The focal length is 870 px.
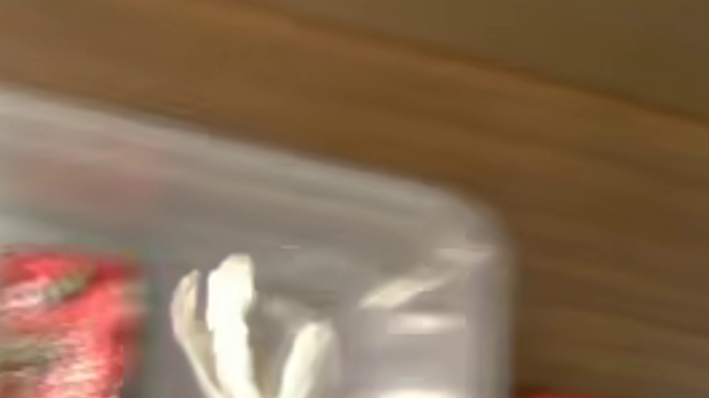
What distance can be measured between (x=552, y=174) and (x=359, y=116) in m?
0.084

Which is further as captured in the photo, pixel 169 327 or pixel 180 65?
pixel 180 65

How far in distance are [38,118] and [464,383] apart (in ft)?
0.423

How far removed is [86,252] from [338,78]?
0.409 ft

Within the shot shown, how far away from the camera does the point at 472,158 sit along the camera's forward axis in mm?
361

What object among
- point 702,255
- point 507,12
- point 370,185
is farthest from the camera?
point 702,255

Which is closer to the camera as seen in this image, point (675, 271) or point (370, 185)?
point (370, 185)

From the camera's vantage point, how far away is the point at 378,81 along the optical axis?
362 millimetres

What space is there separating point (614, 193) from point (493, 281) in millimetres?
155

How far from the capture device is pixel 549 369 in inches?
13.40

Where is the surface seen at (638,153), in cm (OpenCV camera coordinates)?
(12.0, -1.9, 37.9)

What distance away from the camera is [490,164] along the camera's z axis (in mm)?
362

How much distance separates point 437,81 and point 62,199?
0.557 feet

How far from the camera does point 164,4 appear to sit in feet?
1.153

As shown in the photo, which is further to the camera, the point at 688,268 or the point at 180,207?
the point at 688,268

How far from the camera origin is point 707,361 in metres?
0.356

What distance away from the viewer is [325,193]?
23.1 centimetres

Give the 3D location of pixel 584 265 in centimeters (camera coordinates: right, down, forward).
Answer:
(9.2, 2.7, 35.7)

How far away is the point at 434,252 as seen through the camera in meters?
0.234

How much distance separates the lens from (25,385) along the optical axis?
0.280 metres

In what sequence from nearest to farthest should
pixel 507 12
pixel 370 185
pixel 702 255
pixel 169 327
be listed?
1. pixel 370 185
2. pixel 169 327
3. pixel 507 12
4. pixel 702 255

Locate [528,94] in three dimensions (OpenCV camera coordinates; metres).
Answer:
(0.073, -0.044, 0.376)

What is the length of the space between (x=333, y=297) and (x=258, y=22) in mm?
124
